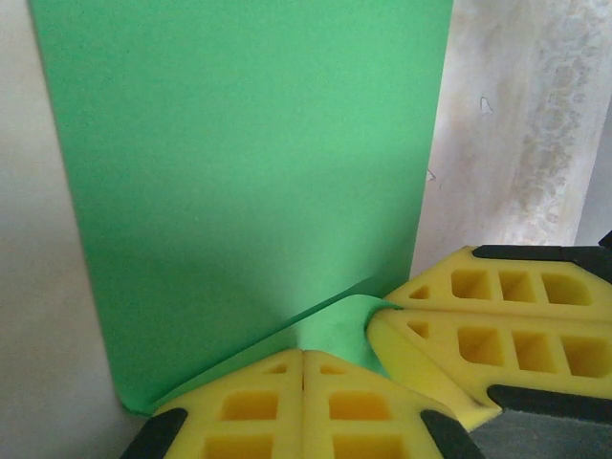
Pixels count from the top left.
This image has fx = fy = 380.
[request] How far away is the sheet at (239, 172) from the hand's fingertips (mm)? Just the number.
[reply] 53
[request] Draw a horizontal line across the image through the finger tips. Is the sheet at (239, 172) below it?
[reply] no
